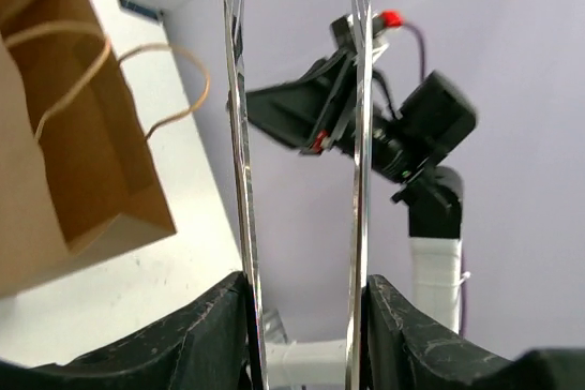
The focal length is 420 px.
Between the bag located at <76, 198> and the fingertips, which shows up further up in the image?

In the image, the bag located at <76, 198> appears further up.

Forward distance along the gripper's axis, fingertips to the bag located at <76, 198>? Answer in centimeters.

The bag located at <76, 198> lies ahead of the gripper tips, along the gripper axis, by 22.4 cm.

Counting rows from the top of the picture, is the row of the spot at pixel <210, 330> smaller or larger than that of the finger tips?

The row number is larger for the spot at pixel <210, 330>.

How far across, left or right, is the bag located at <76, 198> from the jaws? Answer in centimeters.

Centering the tool tip on the bag located at <76, 198> calls for a sideways translation of 25.4 cm to the left.

